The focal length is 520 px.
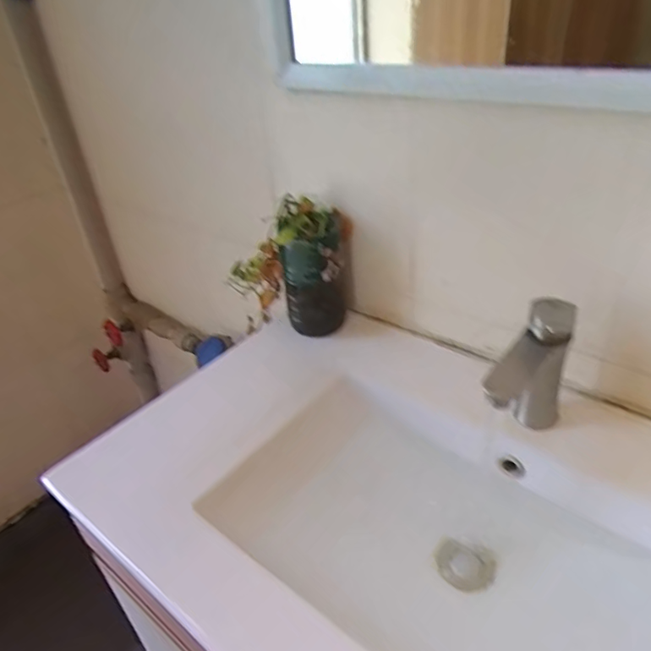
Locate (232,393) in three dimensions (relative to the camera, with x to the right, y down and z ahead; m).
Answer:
(-0.119, 0.086, 0.664)

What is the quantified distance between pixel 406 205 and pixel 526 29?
6.747 ft

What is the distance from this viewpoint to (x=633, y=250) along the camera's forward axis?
51.9 cm

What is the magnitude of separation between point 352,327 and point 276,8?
1.378 ft

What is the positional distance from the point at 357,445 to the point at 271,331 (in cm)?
23.6

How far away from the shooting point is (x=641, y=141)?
0.461 metres

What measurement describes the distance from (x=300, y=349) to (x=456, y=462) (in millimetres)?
258

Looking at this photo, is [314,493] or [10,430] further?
[10,430]

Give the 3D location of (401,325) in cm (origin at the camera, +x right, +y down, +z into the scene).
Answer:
(11.0, 0.1, 76.2)

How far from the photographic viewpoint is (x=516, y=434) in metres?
0.603

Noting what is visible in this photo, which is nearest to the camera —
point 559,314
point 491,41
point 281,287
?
point 559,314

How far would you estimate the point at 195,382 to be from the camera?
689 millimetres

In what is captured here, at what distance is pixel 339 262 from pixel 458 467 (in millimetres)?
305

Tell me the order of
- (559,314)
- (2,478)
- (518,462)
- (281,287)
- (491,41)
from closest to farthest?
1. (559,314)
2. (518,462)
3. (281,287)
4. (2,478)
5. (491,41)

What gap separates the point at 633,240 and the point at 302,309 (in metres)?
0.413

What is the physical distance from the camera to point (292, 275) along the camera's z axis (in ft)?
2.344

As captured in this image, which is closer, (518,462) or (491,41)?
(518,462)

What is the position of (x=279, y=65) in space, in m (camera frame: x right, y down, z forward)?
(-0.057, -0.319, 0.641)

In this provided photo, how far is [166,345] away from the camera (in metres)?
1.414

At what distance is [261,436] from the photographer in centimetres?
61.6

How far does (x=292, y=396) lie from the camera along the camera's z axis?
0.663 m

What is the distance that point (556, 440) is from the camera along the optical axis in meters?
0.593

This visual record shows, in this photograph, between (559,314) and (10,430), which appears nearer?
(559,314)
